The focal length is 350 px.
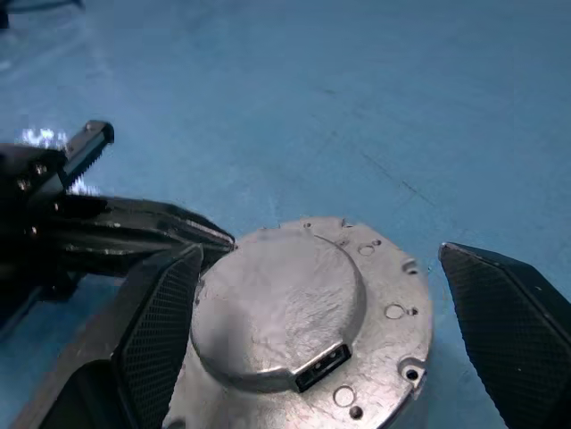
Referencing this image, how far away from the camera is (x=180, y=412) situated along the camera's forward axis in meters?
0.109

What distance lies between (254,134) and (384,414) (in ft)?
0.718

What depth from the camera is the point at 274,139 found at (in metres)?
0.267

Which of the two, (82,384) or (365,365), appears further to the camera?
(365,365)

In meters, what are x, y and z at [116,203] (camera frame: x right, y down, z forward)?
(-0.067, -0.005, 0.143)

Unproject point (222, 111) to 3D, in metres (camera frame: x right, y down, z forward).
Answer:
(-0.050, -0.088, 0.301)

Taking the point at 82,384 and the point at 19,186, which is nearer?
the point at 82,384

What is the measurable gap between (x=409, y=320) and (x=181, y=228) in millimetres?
87

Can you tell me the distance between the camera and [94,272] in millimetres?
136

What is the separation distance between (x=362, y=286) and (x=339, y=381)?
1.22 inches

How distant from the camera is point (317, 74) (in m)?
0.329

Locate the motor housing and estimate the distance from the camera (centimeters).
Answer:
(393, 349), 10.6 centimeters

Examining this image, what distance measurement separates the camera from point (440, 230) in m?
0.193

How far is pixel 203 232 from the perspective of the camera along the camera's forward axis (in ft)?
0.460

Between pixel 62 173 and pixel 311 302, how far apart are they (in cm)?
11.3

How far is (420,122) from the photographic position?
0.265m

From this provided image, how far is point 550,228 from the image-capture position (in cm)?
18.5
